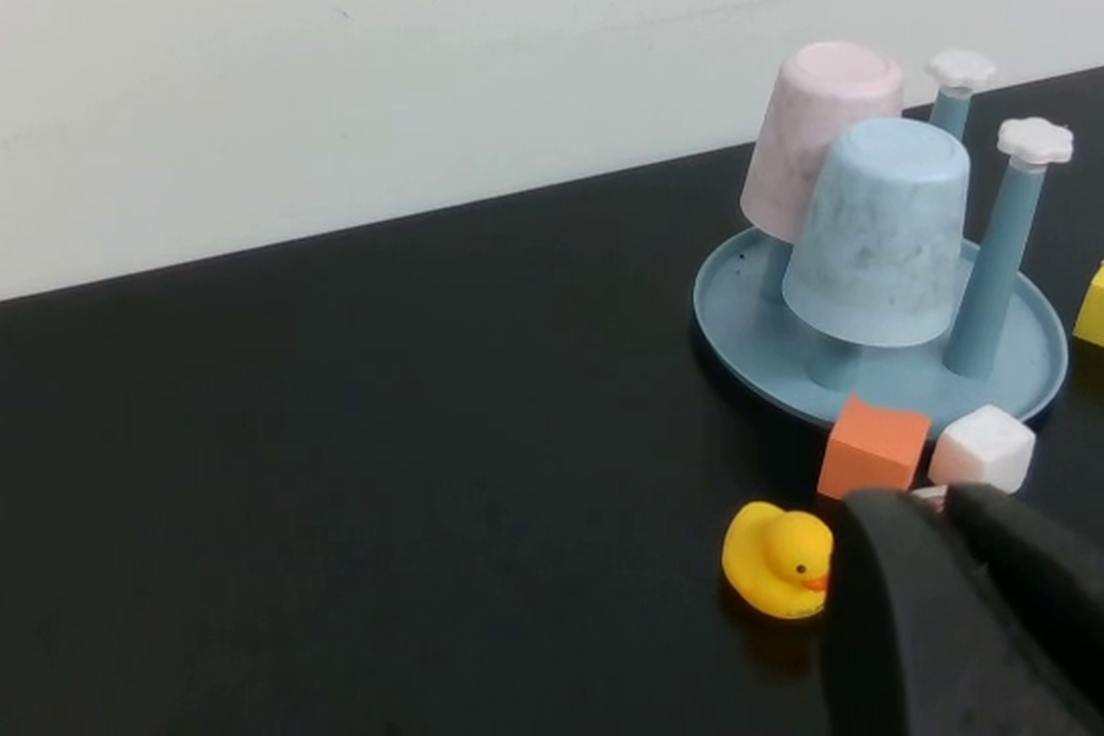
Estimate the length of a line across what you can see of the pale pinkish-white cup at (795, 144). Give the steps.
Actual span ≈ 9.9 cm
Opposite edges: (743, 208), (873, 50)
Apparent span = √((873 − 743)² + (208 − 50)²) = 205 px
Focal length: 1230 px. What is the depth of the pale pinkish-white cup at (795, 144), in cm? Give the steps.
Distance from the camera = focal length × actual span / apparent span = 1230 × 9.9 / 205 = 59.4 cm
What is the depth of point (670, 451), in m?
0.574
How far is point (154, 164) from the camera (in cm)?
65.7
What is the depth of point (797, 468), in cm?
57.0
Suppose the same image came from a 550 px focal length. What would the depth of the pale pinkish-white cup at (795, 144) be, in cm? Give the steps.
Distance from the camera = focal length × actual span / apparent span = 550 × 9.9 / 205 = 26.6 cm
